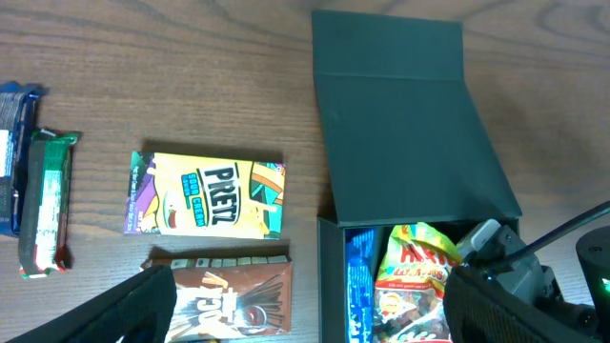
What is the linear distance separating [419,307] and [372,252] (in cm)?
9.1

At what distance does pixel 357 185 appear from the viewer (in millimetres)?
296

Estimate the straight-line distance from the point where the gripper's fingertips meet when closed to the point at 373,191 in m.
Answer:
0.211

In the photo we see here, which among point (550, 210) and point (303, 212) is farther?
point (550, 210)

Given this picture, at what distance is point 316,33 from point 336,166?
0.543 feet

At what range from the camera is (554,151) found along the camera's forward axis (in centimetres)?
42.7

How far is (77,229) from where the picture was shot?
30.4 centimetres

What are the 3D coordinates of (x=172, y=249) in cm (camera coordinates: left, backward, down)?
(14.2, -32.2, 8.0)

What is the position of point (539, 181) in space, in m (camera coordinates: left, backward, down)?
(-0.318, -0.421, 0.013)

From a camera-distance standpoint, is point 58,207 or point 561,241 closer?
point 58,207

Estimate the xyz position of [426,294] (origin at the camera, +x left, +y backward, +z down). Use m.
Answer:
(-0.133, -0.344, 0.137)

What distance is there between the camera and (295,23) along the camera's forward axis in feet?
1.161

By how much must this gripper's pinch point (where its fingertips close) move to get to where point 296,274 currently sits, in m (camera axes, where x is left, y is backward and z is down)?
(0.011, -0.253, 0.082)

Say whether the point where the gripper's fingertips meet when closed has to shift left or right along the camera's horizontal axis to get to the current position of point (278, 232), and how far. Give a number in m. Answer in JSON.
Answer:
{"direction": "left", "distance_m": 0.029}

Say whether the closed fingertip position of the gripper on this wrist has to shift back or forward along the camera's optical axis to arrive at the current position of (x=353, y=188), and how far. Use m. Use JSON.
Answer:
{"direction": "forward", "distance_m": 0.198}

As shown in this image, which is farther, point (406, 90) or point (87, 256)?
point (406, 90)

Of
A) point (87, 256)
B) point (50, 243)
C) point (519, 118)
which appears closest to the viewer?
point (50, 243)

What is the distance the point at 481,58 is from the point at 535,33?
3.81 inches

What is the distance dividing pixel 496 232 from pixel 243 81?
0.291 metres

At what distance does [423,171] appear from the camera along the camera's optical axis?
318 millimetres

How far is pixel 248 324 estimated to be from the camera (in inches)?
12.08

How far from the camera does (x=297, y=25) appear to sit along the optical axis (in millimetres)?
354

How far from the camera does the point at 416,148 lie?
33.0 centimetres

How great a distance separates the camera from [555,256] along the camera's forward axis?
423 millimetres

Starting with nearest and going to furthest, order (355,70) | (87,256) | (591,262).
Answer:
(591,262), (87,256), (355,70)

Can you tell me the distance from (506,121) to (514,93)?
4.0 centimetres

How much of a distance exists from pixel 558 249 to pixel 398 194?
0.299 meters
